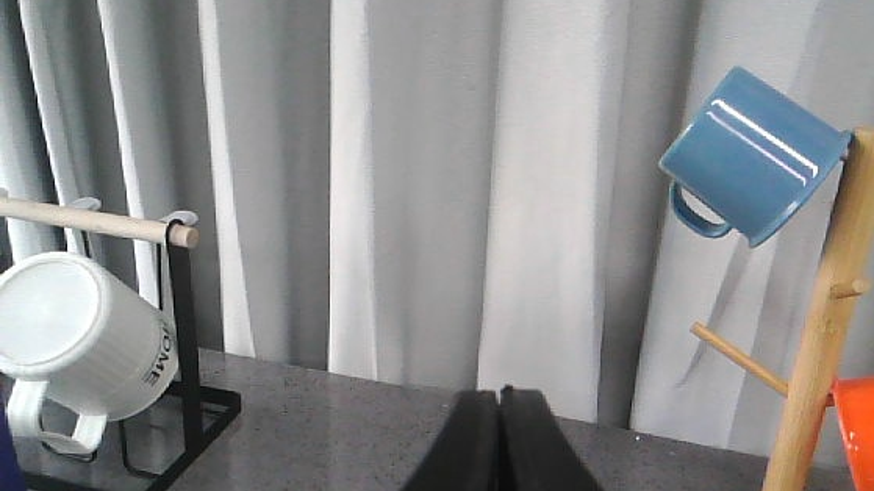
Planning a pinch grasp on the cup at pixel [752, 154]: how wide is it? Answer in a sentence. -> To fit around the cup at pixel [752, 154], the fingers should spread 6.6cm.
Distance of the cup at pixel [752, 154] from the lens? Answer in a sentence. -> The depth of the cup at pixel [752, 154] is 37.2cm.
